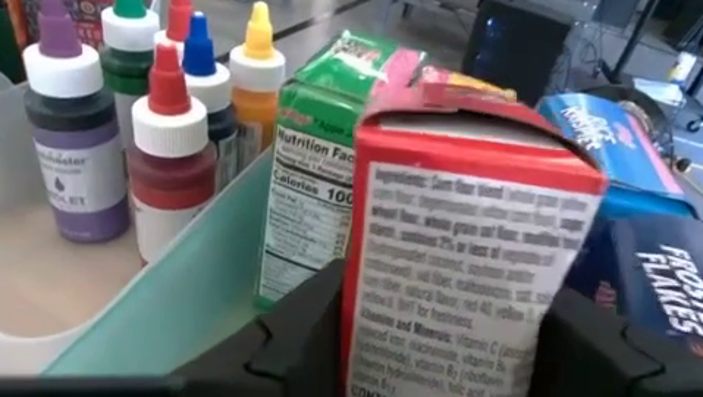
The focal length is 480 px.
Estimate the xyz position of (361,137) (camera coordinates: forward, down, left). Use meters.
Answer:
(0.073, -0.009, -0.002)

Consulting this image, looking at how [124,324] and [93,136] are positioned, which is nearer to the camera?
[124,324]

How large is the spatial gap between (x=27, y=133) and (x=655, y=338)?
0.911ft

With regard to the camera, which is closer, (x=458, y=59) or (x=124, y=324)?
(x=124, y=324)

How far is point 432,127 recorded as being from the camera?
0.246 ft

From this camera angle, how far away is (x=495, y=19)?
2436mm

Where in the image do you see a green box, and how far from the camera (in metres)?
(308,172), 0.182 metres

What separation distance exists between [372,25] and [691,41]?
2338 mm

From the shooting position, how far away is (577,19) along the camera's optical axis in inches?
92.10

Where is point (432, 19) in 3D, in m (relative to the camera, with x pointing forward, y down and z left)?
(3.488, -1.319, -0.601)

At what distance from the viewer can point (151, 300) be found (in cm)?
16.9

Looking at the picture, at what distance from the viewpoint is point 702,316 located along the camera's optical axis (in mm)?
100

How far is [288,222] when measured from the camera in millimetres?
199

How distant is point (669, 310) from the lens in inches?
3.98

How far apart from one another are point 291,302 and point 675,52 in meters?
4.174

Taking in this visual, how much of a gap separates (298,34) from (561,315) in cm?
297.0

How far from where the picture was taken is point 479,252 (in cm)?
7.3

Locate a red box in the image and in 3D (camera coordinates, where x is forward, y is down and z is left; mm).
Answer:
(468,262), at (74, 10, -18)
